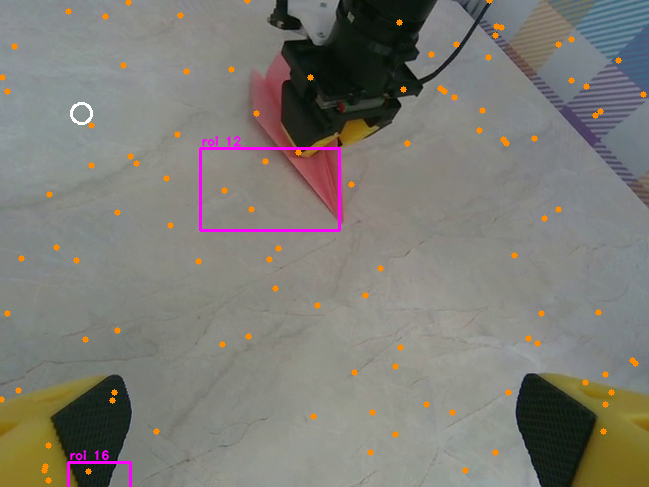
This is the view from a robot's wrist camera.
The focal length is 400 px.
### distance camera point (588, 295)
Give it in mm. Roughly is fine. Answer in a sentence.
The z-distance from the camera to point (588, 295) is 426 millimetres.

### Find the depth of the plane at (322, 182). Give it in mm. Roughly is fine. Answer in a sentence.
Looking through the camera, the plane at (322, 182) is about 377 millimetres away.

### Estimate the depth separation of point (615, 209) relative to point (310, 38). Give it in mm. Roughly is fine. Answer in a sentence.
The distance from the camera to point (615, 209) exceeds that to point (310, 38) by 226 millimetres.

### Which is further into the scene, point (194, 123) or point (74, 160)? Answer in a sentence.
Depth comparison of point (194, 123) and point (74, 160): the farther is point (194, 123).

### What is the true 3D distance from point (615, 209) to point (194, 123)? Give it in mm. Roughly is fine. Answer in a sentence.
Measured in 3D, the distance from point (615, 209) to point (194, 123) is 555 millimetres.

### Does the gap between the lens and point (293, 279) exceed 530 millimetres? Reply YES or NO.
NO

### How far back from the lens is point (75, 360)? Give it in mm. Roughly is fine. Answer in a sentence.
Point (75, 360) is at a depth of 240 millimetres.

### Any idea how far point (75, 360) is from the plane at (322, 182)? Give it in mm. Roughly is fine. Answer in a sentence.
Measured in 3D, the distance from point (75, 360) to the plane at (322, 182) is 242 millimetres.

